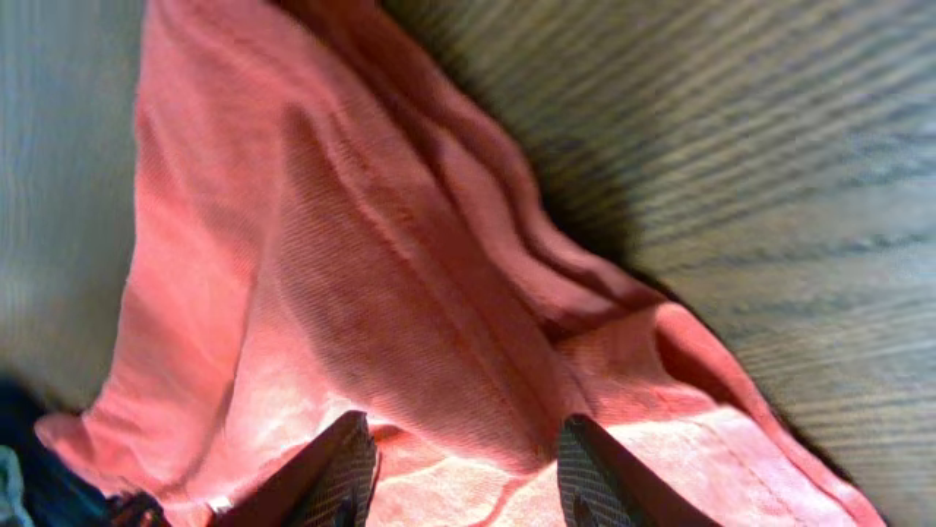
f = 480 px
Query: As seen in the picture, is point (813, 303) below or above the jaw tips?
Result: above
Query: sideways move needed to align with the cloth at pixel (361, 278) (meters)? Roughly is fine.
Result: 0.02 meters left
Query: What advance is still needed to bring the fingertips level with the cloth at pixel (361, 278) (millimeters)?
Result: approx. 17 millimeters
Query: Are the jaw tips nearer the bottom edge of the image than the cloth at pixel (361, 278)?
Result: yes
